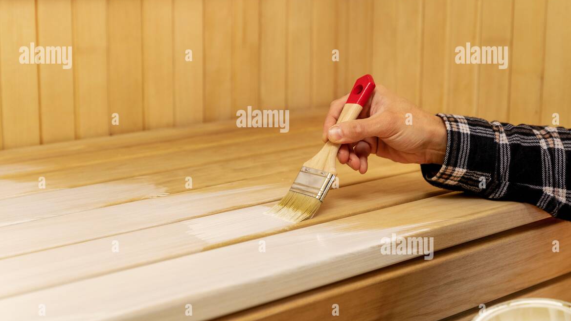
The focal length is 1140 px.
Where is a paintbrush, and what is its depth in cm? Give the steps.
Location: (321, 164)
Edge pixels: (289, 220), (371, 77)
Apparent size = sqrt((371 - 289)**2 + (220 - 77)**2) = 165 px
Actual size ~ 19.0 cm
Depth = focal length * actual size / apparent size = 1140 * 19.0 / 165 = 131.3 cm
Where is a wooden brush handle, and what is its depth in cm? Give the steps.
Location: (345, 116)
Edge pixels: (319, 169), (370, 75)
Apparent size = sqrt((370 - 319)**2 + (169 - 75)**2) = 107 px
Actual size ~ 12.5 cm
Depth = focal length * actual size / apparent size = 1140 * 12.5 / 107 = 133.2 cm
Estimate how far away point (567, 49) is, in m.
1.505
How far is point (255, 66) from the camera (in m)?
1.762
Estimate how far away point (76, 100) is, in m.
1.600
